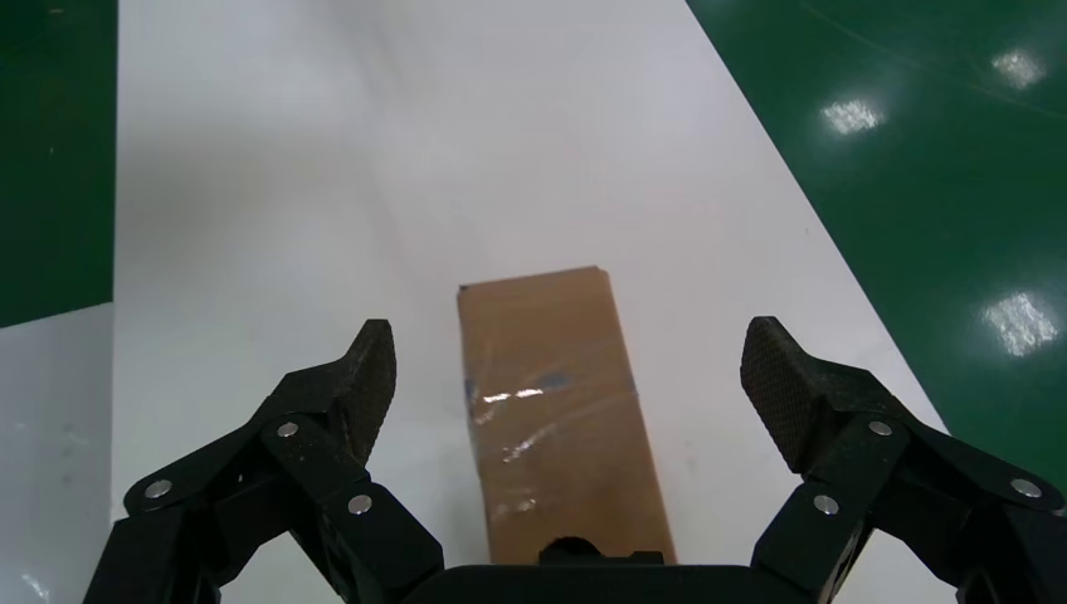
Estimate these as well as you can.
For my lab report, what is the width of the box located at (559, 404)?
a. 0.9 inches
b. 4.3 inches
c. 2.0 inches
c. 2.0 inches
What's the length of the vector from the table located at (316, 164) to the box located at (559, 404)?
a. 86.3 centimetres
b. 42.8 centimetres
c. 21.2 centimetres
b. 42.8 centimetres
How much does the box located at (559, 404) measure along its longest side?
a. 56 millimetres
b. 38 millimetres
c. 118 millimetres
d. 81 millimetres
d. 81 millimetres
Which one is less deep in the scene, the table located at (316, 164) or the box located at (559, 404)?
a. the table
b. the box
b. the box
